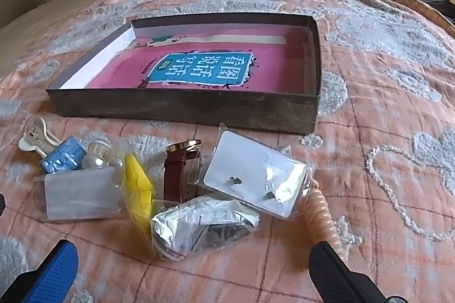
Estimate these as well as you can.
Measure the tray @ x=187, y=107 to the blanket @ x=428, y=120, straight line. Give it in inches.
10.0 in
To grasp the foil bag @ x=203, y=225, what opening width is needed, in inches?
1.3 in
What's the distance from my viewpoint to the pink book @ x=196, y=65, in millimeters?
343 mm
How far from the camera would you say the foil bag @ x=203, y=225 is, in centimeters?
17.2 cm
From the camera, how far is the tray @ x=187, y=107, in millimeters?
260 mm
